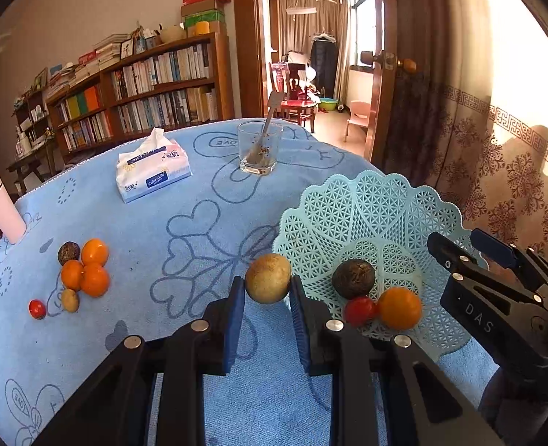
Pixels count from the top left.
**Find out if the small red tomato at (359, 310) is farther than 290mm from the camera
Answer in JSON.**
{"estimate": false}

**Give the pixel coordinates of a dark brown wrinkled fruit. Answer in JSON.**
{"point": [353, 278]}

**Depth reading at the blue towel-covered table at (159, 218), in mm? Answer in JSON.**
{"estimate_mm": 281}

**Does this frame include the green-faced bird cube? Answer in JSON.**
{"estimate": false}

